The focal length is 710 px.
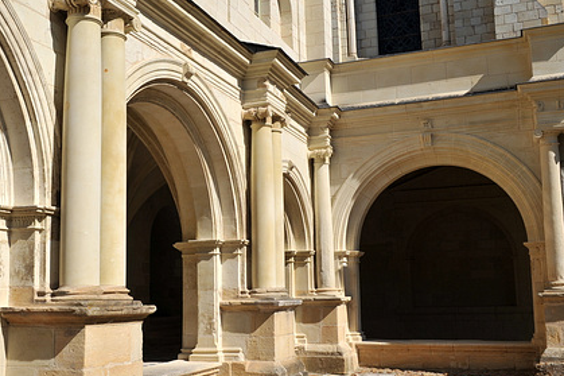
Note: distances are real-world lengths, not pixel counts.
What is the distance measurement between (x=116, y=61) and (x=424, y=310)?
15184 mm

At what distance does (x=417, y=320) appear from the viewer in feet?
66.1

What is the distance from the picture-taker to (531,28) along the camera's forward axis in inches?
515

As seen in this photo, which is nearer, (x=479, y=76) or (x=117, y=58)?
(x=117, y=58)

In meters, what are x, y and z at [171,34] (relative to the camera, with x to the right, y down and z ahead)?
(-1.39, -1.93, 8.88)

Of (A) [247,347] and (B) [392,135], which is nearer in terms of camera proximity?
(A) [247,347]

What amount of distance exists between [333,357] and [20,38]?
345 inches

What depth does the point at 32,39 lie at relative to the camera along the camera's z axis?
20.8 feet

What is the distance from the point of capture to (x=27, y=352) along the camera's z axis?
19.6ft

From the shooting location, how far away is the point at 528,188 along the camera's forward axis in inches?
519

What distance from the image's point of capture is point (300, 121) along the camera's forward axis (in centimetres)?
1362

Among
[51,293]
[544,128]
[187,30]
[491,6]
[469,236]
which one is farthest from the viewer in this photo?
[469,236]

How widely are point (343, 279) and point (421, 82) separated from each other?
13.7 ft

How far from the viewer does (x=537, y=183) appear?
13093 mm

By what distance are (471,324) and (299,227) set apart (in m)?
8.28

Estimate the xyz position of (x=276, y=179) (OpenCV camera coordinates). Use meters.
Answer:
(-0.09, -0.12, 11.01)

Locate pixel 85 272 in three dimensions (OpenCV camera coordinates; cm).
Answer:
(-175, 75, 620)

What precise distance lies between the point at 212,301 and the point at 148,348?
422 cm

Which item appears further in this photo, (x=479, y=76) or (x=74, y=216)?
(x=479, y=76)

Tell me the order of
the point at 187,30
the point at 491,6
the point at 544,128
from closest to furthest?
the point at 187,30
the point at 544,128
the point at 491,6

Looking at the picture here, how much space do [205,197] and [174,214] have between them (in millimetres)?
6996

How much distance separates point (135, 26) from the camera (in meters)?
7.47

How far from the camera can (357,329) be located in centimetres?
1437
